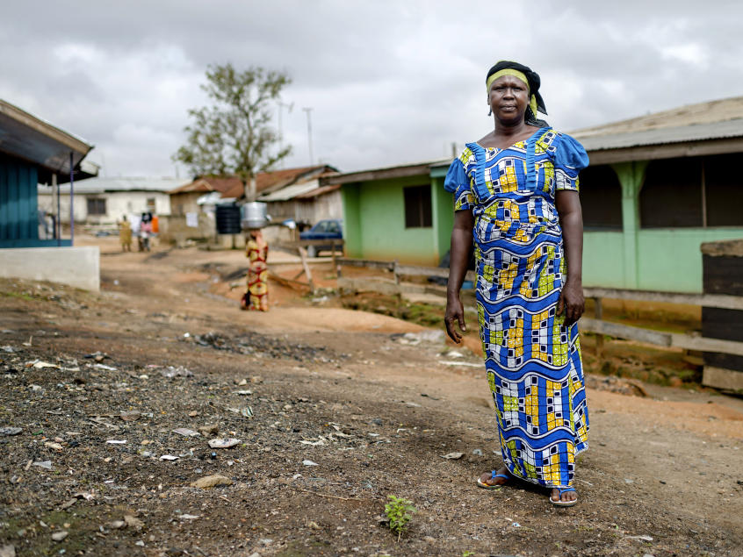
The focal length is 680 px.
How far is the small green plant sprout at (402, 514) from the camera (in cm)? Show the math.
Opposite edges: (407, 499), (390, 529)
Physical size ≈ 14.5 cm
Size in the image = √((407 - 390)² + (529 - 499)²) = 34 px
Distance from the camera = focal length × physical size / size in the image = 680 × 14.5 / 34 = 290.0 cm
